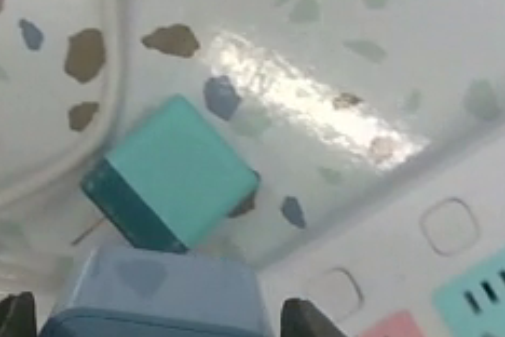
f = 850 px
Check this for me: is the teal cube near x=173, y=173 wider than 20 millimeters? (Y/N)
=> Y
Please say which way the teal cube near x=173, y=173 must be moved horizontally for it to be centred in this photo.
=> Right
